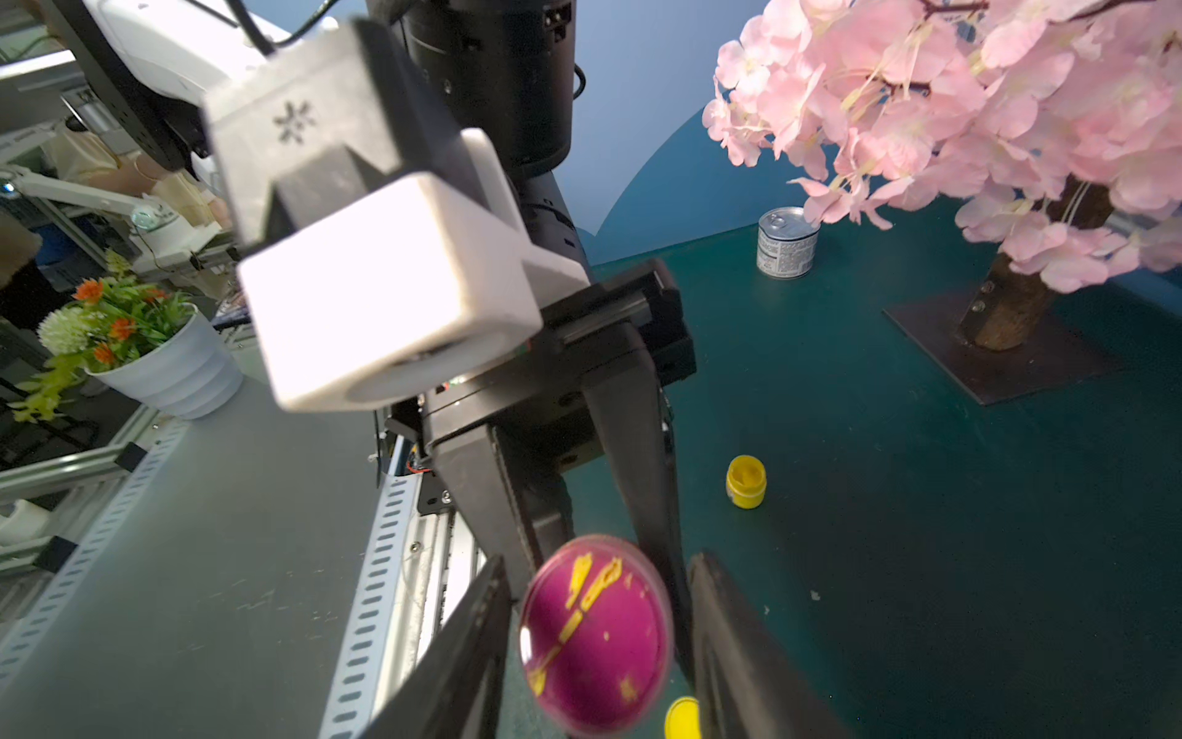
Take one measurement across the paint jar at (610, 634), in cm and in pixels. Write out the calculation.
Real span ≈ 3.0 cm
Opposite edges: (519, 638), (671, 633)
Apparent span = √((671 − 519)² + (638 − 633)²) = 152 px
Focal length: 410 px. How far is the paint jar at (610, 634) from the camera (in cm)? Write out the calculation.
Distance = focal length × real span / apparent span = 410 × 3.0 / 152 = 8.1 cm
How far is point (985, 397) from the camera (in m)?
0.401
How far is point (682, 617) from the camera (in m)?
0.108
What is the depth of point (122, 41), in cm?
24.9
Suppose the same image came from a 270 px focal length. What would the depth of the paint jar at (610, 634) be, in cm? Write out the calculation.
Distance = focal length × real span / apparent span = 270 × 3.0 / 152 = 5.3 cm
